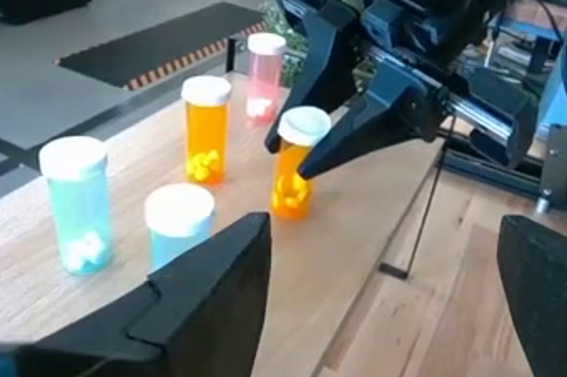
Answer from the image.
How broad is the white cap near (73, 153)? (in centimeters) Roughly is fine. 3
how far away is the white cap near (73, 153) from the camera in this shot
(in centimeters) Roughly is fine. 23
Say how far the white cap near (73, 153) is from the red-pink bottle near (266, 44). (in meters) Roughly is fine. 0.18
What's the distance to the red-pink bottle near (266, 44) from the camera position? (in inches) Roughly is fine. 15
